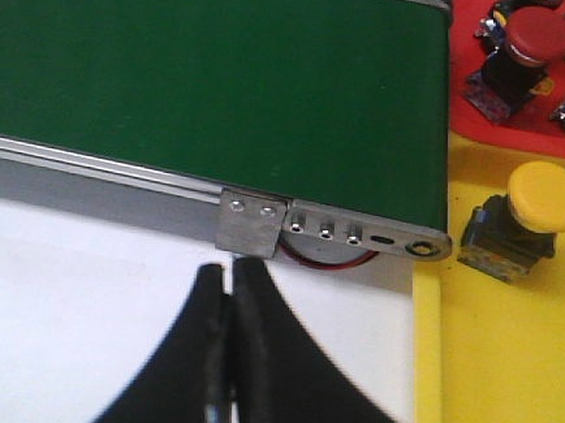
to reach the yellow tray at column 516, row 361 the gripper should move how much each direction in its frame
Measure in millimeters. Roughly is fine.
To get to the yellow tray: 150 mm right, 161 mm down and 182 mm forward.
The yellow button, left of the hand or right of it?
Right!
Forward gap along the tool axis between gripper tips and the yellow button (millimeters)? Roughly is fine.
Roughly 184 mm.
